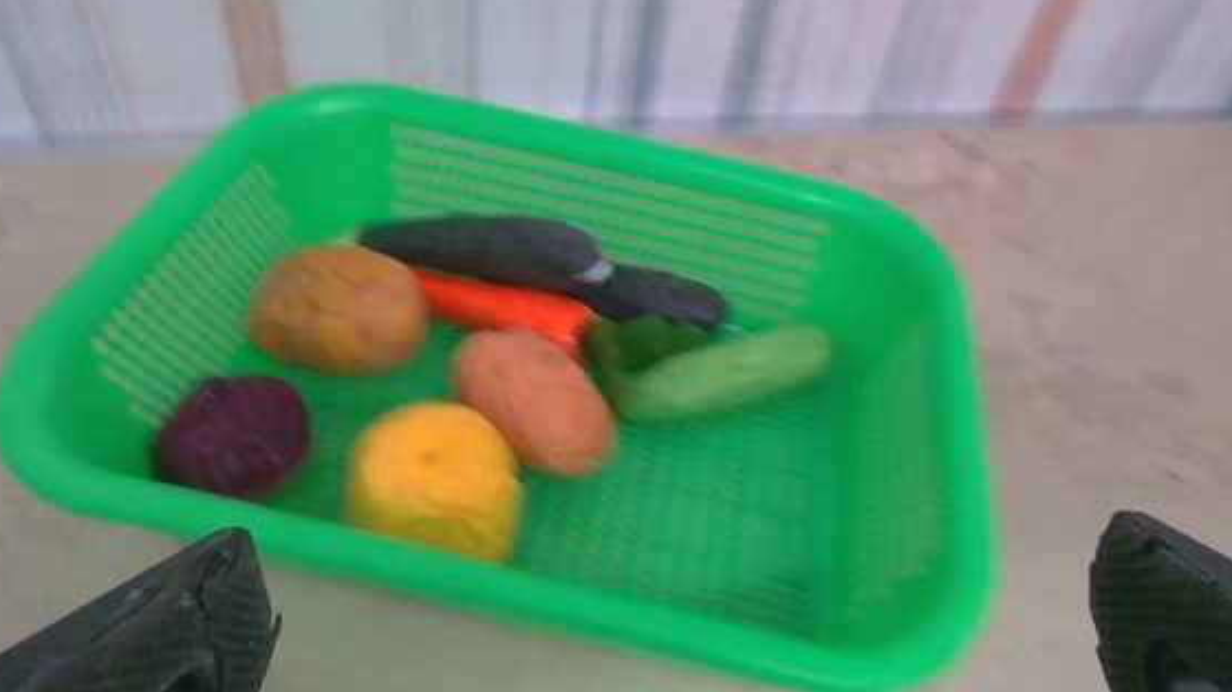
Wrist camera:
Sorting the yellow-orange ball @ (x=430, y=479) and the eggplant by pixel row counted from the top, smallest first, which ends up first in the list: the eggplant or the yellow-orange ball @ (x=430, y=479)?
the eggplant

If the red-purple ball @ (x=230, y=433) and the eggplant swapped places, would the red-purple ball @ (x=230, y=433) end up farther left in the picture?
no

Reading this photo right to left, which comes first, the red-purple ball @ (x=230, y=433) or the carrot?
the carrot

